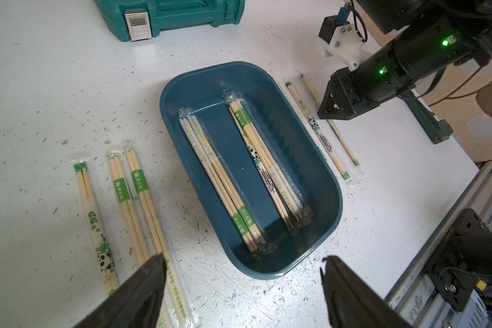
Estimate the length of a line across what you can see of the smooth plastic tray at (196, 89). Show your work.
Physical size ≈ 24.3 cm
Edge pixels: (204, 68), (303, 259)
Size in the image = √((303 − 204)² + (259 − 68)²) = 215 px
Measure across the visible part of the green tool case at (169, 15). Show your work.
Physical size ≈ 23.5 cm
Edge pixels: (102, 15), (241, 15)
Size in the image = 241 − 102 = 139 px
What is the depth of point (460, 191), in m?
0.406
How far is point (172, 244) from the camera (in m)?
0.228
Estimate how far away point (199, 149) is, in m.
0.267
